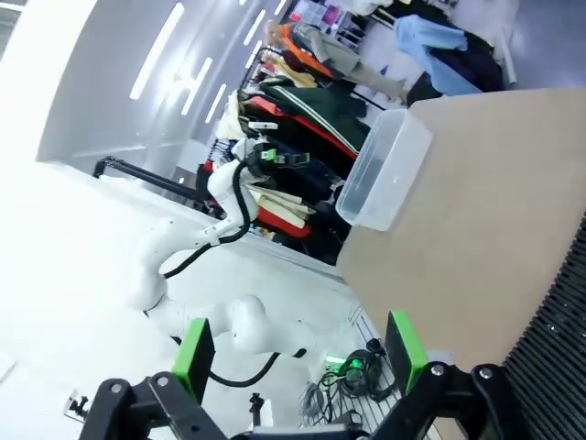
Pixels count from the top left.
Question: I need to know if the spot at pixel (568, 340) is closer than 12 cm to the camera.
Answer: no

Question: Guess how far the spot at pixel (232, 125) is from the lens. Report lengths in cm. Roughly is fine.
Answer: 194 cm

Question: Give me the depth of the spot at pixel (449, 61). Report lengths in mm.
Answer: 1642 mm

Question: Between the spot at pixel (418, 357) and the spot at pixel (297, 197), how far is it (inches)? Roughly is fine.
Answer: 79 in

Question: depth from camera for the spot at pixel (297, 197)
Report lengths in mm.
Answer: 2117 mm

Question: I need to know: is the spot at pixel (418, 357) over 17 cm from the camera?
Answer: no

